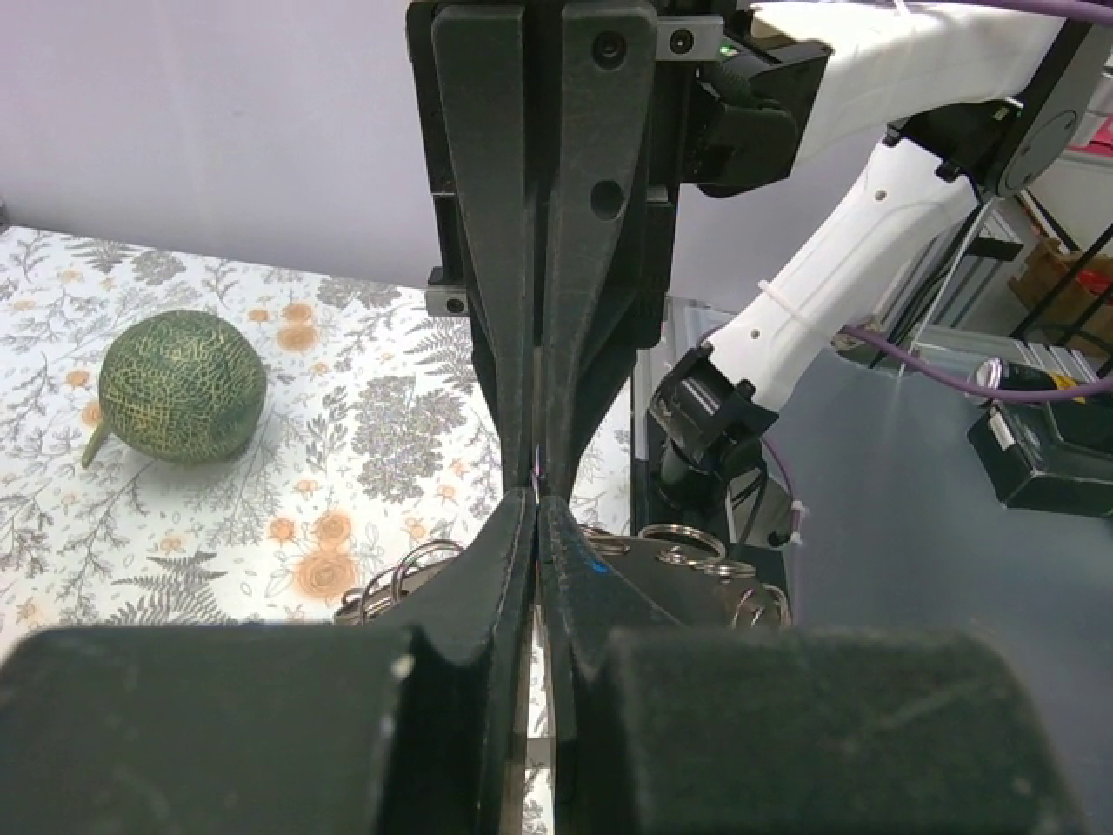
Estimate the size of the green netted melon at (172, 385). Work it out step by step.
Real size ≈ 11.3 cm
Edges: (170, 312), (175, 461)
Size in pixels = √((175 - 170)² + (461 - 312)²) = 149 px
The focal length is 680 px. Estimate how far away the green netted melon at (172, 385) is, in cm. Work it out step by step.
Depth = focal length × real size / size in pixels = 680 × 11.3 / 149 = 51.6 cm
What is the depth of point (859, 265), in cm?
45.4
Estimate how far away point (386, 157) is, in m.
0.709
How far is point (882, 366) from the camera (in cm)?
79.0
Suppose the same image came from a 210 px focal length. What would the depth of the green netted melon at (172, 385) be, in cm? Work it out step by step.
Depth = focal length × real size / size in pixels = 210 × 11.3 / 149 = 15.9 cm
